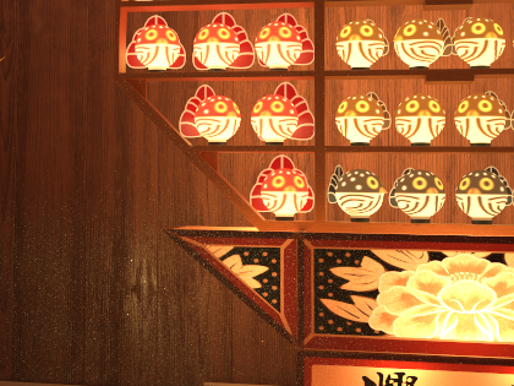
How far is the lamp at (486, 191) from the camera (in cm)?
308.0
